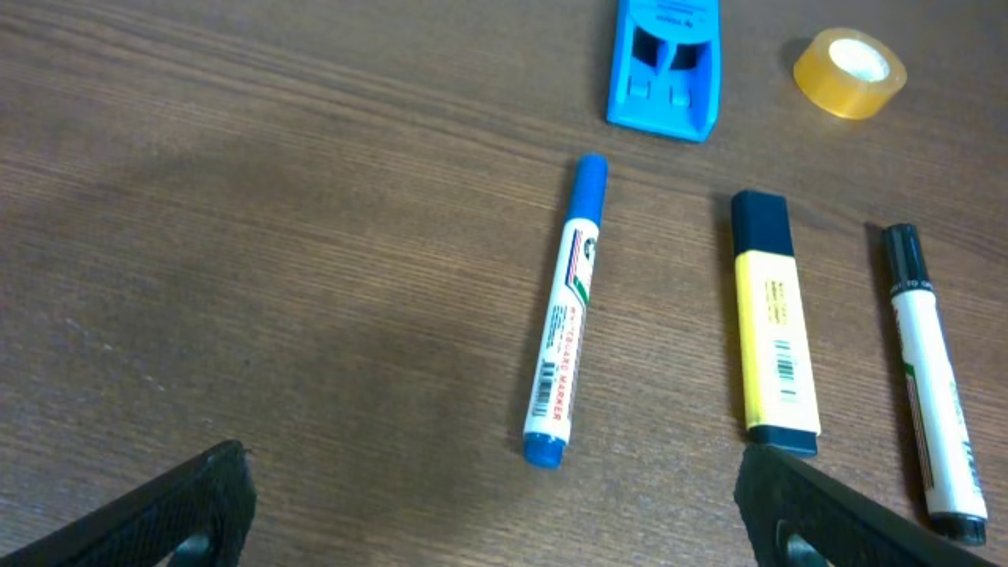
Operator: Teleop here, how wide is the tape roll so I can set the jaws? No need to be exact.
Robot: 54 mm.
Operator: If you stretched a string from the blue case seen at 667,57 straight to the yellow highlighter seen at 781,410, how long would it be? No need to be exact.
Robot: 186 mm.
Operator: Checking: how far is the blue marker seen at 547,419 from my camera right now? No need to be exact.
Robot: 174 mm.
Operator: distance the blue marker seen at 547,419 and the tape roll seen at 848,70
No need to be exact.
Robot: 270 mm.
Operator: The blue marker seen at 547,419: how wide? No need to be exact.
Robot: 14 mm.
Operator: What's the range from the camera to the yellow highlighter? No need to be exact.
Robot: 187 mm.
